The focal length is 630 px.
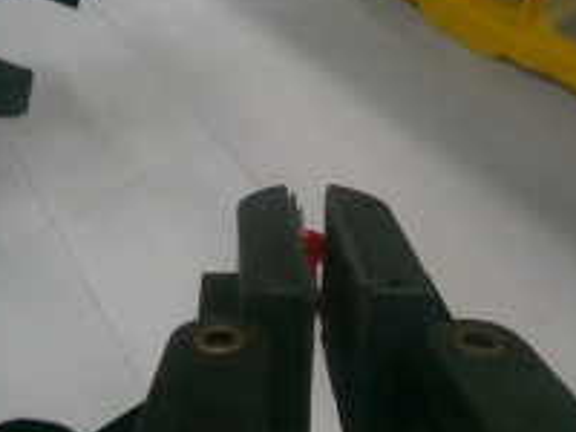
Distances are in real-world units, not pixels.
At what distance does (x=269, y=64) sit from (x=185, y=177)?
9.2 cm

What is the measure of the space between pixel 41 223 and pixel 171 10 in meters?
0.183

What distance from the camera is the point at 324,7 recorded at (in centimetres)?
38.8

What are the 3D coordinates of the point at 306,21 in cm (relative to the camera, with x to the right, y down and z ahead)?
(1.1, -11.8, 38.0)

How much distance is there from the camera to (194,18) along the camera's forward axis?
399 millimetres

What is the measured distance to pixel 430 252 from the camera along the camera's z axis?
264 mm

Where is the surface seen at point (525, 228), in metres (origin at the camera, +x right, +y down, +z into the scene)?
(0.098, 0.005, 0.267)

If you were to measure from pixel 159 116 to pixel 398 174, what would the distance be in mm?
135

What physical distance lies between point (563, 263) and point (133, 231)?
184 mm

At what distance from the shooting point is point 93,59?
381 mm

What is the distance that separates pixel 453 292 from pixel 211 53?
20.8cm

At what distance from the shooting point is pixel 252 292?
0.249ft

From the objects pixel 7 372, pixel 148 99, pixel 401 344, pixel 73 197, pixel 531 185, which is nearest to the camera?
pixel 401 344

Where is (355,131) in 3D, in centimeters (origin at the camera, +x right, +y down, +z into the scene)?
(3.3, -4.3, 31.5)

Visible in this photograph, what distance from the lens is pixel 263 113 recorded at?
0.332 m

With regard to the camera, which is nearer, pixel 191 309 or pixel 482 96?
pixel 191 309

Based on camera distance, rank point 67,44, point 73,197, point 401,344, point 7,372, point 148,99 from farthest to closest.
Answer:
point 67,44
point 148,99
point 73,197
point 7,372
point 401,344

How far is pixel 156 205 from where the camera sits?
11.73 inches

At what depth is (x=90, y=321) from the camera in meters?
0.260

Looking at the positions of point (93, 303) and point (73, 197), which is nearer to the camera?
point (93, 303)

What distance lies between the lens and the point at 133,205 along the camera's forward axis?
0.300m

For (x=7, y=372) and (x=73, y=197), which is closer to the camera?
(x=7, y=372)

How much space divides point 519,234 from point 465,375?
21.6 cm
